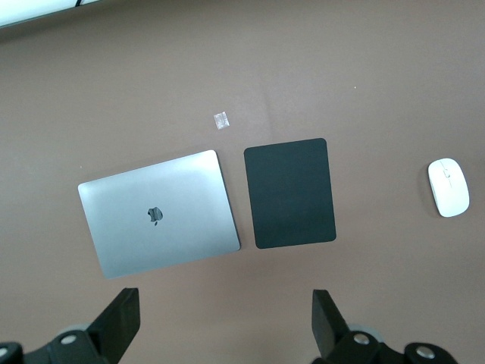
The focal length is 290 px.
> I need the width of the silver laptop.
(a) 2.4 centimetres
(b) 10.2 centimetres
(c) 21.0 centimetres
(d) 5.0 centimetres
(c) 21.0 centimetres
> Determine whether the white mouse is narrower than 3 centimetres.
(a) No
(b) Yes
(a) No
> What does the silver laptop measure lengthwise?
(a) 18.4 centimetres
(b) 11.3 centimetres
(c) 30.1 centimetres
(c) 30.1 centimetres
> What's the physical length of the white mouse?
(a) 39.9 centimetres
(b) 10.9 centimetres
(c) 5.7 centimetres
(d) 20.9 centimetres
(b) 10.9 centimetres
